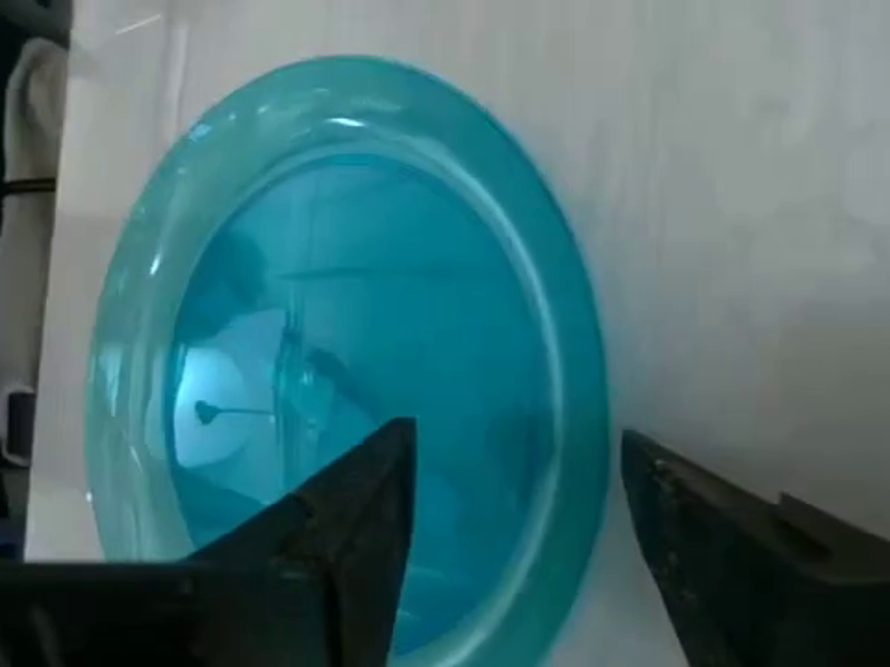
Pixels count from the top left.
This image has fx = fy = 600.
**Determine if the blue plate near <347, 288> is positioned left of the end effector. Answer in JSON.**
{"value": true}

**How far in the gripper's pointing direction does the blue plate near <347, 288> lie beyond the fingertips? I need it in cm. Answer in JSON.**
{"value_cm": 3.2}

